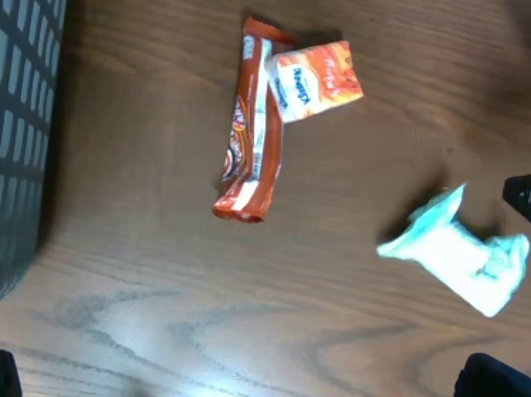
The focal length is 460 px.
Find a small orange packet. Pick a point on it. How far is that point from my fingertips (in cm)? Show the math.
Where the fingertips would meet: pixel (230, 379), depth: about 9.5 cm
Small orange packet: pixel (314, 85), depth: about 36.4 cm
Forward = object depth - fingertip depth = 36.4 - 9.5 = 26.9 cm
Right of the fingertips: about 6.4 cm
Down from the fingertips: about -13.7 cm
Distance = sqrt(forward^2 + right^2 + down^2) = sqrt(26.9^2 + 6.4^2 + (-13.7)^2) = 30.9 cm
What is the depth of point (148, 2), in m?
0.402
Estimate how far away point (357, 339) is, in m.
0.416
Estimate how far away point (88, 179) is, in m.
0.399
